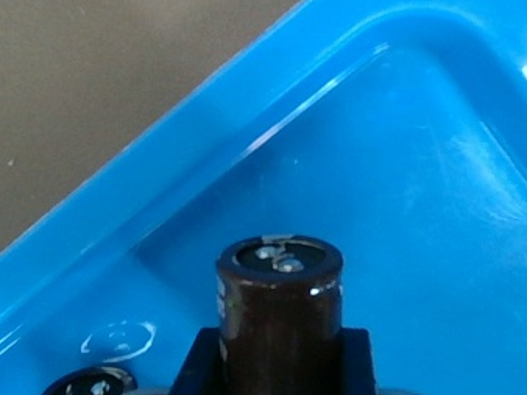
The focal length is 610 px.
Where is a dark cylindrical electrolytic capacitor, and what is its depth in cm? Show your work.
Pixel: (279, 369)
Opposite edges: (225, 377), (340, 377)
Size in pixels = 340 - 225 = 115 px
Real size ≈ 2.7 cm
Distance from the camera = focal length * real size / size in pixels = 610 * 2.7 / 115 = 14.3 cm
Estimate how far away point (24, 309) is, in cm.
16.4
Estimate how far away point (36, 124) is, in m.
0.180
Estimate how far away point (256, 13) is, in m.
0.170
